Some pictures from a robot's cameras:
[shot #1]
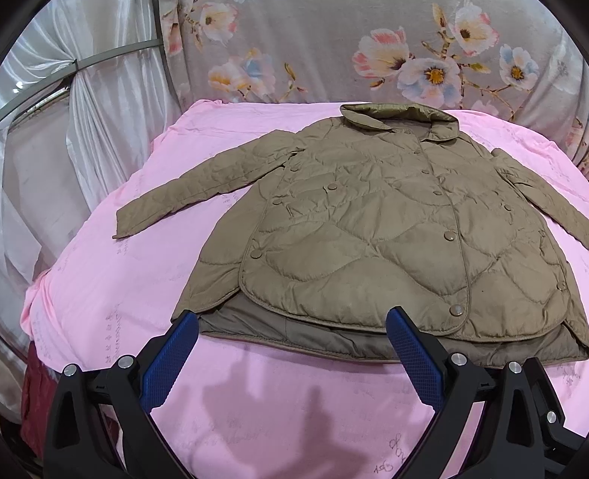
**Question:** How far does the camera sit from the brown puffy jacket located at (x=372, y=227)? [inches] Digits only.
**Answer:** 9.3

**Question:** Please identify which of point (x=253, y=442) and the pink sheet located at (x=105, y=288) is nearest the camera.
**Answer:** point (x=253, y=442)

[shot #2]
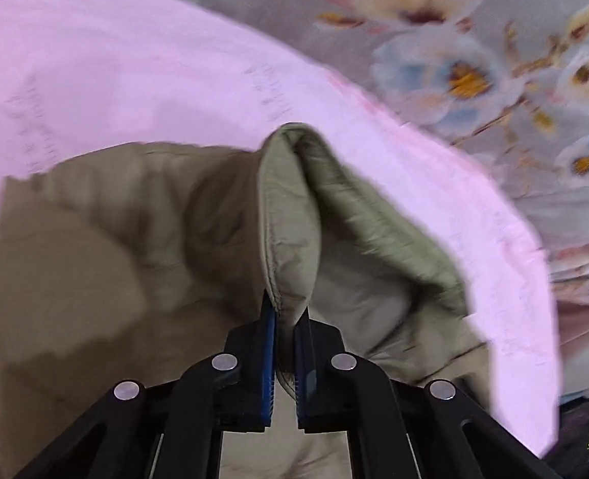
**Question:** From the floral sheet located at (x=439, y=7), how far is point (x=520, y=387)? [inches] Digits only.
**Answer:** 24.7

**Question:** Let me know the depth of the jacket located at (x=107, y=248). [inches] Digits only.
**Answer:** 5.5

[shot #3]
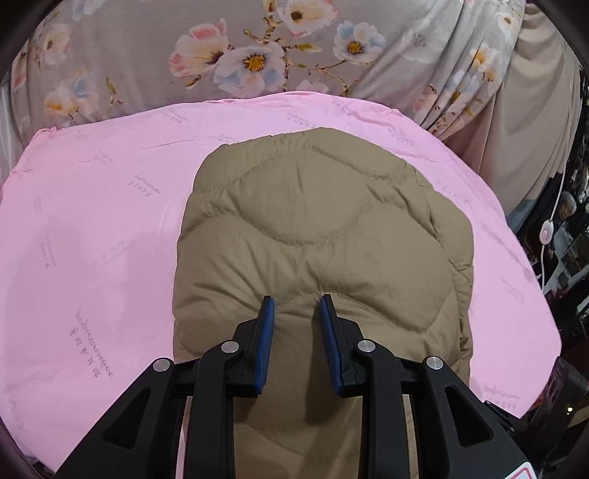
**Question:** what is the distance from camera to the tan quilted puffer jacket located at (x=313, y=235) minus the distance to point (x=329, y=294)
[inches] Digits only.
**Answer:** 0.9

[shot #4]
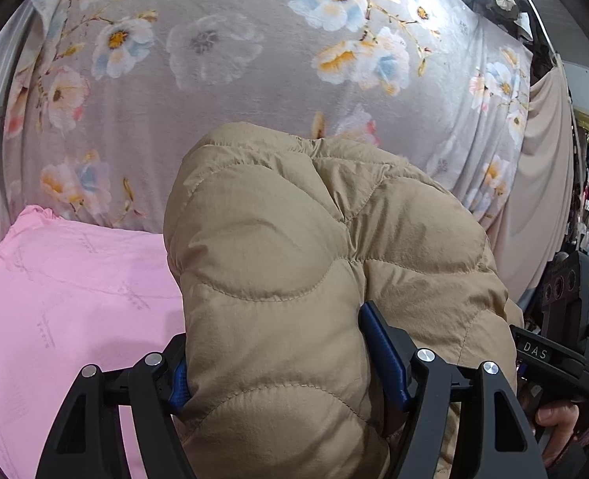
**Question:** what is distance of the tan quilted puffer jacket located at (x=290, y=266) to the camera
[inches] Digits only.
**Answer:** 3.9

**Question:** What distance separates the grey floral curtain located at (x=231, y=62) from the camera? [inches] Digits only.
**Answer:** 16.7

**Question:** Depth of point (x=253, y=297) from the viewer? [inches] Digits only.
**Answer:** 3.5

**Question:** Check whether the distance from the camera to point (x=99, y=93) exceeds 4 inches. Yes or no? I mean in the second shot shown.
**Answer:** Yes

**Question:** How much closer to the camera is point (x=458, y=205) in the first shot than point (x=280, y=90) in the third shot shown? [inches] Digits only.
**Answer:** 15.0

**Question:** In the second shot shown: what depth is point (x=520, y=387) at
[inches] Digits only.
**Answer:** 17.1

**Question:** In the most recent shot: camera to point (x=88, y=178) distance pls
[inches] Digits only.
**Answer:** 18.3

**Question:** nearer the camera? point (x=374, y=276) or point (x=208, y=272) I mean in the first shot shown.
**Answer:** point (x=374, y=276)

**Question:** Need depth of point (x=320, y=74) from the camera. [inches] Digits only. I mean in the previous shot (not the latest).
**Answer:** 22.4

